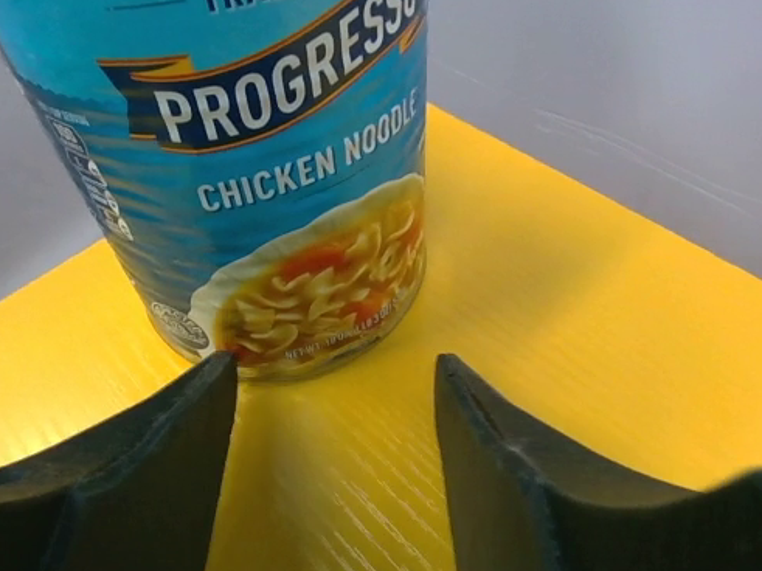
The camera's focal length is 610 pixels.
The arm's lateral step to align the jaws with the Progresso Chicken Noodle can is 14 mm left.
